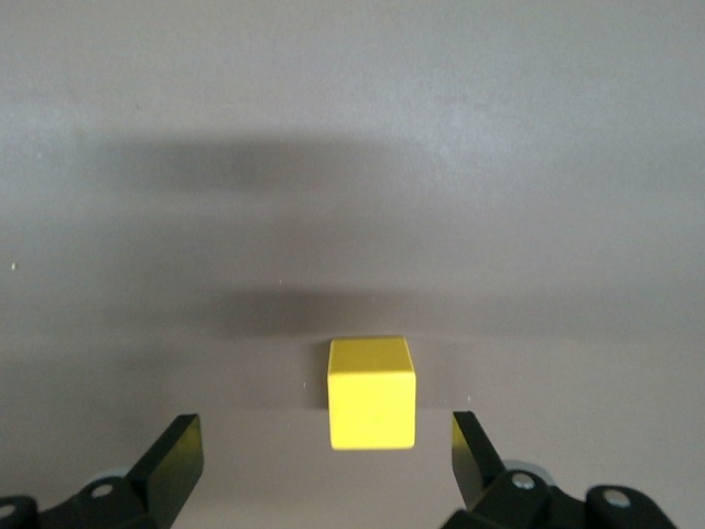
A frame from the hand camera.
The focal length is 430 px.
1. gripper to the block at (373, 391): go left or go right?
right
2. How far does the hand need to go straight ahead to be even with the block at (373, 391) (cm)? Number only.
7.3
